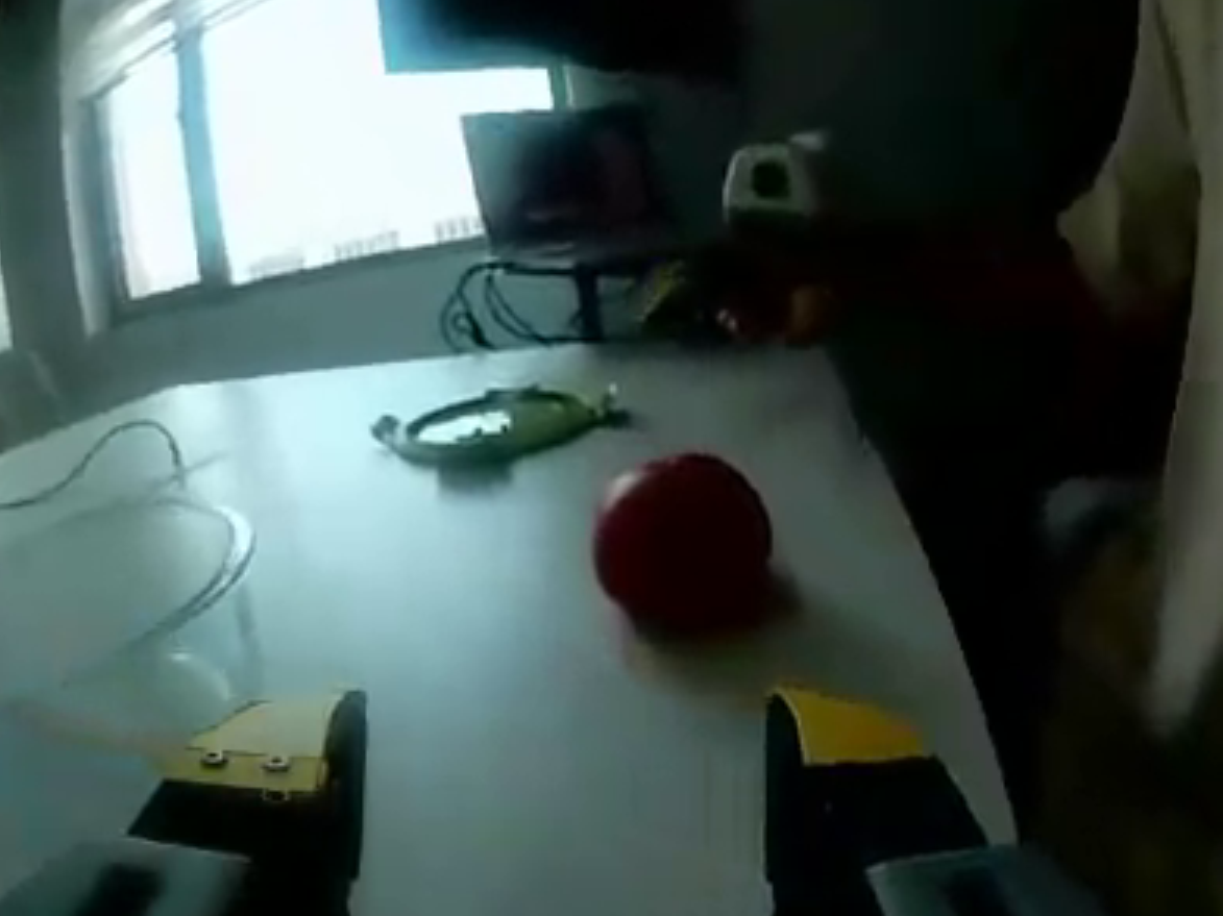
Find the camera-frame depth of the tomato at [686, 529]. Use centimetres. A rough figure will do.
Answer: 23 cm
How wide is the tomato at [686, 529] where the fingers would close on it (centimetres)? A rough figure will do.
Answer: 6 cm
